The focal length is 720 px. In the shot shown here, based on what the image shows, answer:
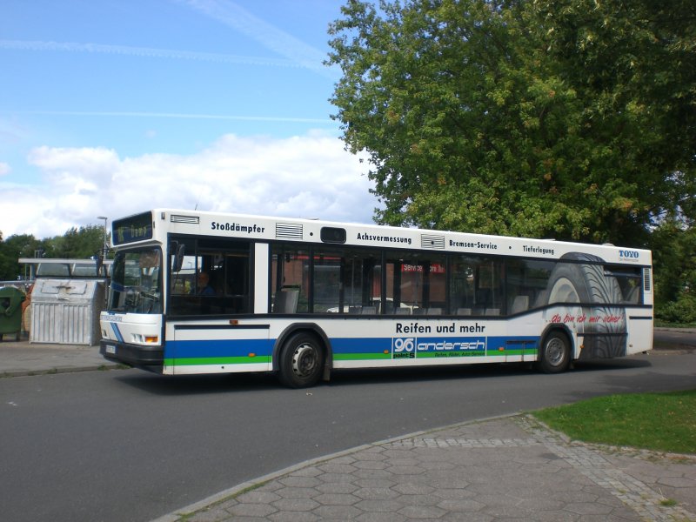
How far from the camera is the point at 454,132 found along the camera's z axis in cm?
2444

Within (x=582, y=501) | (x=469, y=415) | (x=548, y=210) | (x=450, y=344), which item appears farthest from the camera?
(x=548, y=210)

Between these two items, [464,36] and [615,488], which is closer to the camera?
[615,488]

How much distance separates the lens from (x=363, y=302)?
1315 centimetres

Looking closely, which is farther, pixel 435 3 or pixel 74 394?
pixel 435 3

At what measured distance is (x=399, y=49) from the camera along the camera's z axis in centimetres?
2503

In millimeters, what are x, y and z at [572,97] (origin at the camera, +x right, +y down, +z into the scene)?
(6846, -4985, 22094)

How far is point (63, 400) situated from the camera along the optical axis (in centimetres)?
1042

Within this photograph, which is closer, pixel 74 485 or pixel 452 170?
pixel 74 485

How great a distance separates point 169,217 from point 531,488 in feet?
23.5

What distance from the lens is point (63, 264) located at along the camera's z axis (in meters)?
30.4

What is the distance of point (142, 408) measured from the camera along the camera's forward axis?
996 centimetres

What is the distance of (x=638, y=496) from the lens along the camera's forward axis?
18.9 feet

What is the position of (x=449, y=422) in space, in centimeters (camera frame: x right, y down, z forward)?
(135, 215, 961)

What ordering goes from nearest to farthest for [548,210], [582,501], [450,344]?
[582,501]
[450,344]
[548,210]

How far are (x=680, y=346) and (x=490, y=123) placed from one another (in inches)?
398

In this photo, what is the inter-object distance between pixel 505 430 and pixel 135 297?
6.22 metres

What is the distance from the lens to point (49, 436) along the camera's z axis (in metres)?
8.04

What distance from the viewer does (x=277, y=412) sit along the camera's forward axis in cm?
996

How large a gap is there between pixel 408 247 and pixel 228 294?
3880mm

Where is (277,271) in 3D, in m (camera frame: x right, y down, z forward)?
(-1.18, 0.18, 12.08)

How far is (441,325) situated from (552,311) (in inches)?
126

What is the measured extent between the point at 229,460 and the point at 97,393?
476 centimetres
